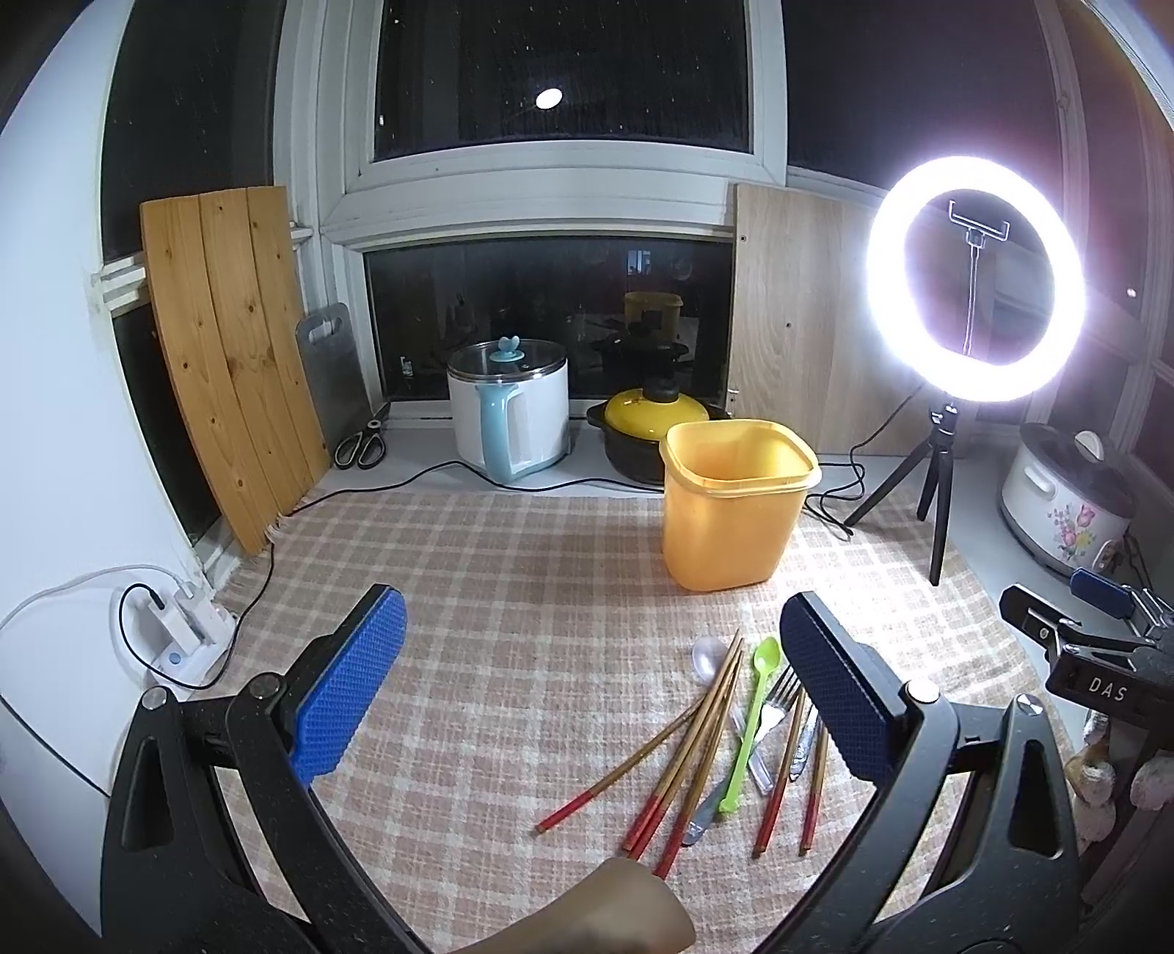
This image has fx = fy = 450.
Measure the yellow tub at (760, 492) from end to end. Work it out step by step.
True span ≈ 17.2 cm
Endpoints: (739, 419), (744, 585)
Span in pixels = √((744 - 739)² + (585 - 419)²) = 166 px
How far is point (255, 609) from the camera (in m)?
0.385
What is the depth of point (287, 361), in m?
0.526
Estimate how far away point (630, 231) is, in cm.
62.2
